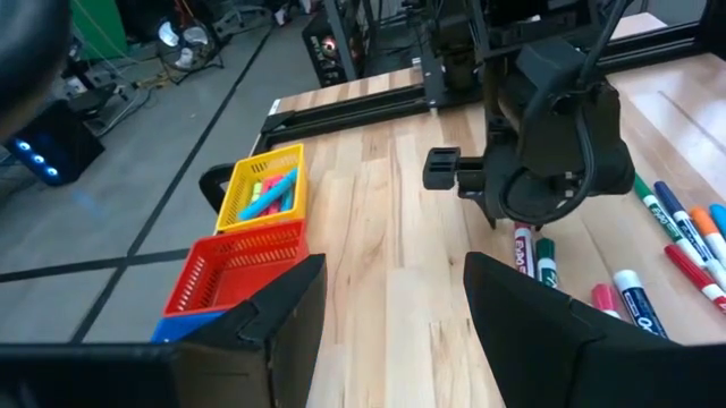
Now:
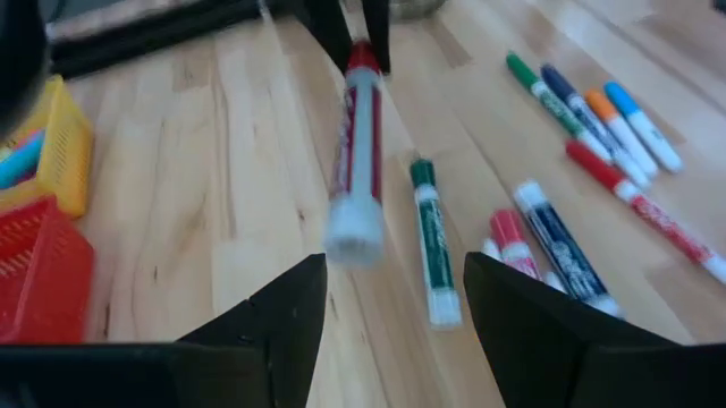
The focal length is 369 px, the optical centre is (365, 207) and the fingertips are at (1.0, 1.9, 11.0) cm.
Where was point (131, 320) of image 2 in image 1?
[332, 307]
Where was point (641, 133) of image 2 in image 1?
out of view
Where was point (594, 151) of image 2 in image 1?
[689, 255]
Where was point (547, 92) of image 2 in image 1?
[656, 204]
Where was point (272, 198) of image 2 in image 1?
[431, 246]
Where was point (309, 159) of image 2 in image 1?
[460, 226]
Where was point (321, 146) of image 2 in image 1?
[469, 217]
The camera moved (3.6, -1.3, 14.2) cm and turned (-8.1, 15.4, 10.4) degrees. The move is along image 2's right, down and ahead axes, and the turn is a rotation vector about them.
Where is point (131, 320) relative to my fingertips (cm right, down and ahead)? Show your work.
Same point in image 1: (332, 307)
Lens distortion: small
With the camera's turn undone = (332, 307) rotated by (8.1, -15.4, -10.4) degrees = (245, 270)
Parallax in x = 245 - 131 = 114 px
Pixels from centre = 245 - 365 = -120 px
Depth = (focal length * move right - pixels from centre * move ahead) / parallax = (369 * 3.6 - (-120) * 14.2) / 114 = (1328.4 - (-1704)) / 114 = 3032.4 / 114 = 26.6 cm
Right of the camera: about -17.1 cm
Down from the camera: about 8.2 cm
Offset = (right, down, depth) - fingertips = (-17.1, 8.2, 26.6) - (1.0, 1.9, 11.0) = (-18.1, 6.3, 15.6) cm
Would closing now pinch that exact spot? no
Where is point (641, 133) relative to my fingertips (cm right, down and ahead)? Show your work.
Same point in image 1: out of view, so can't triangulate
Estimated depth: about 25.8 cm
Right of the camera: about 19.6 cm
Down from the camera: about -5.3 cm
Offset = (right, down, depth) - fingertips = (19.6, -5.3, 25.8) - (1.0, 1.9, 11.0) = (18.6, -7.2, 14.8) cm
Would closing now pinch that exact spot? no
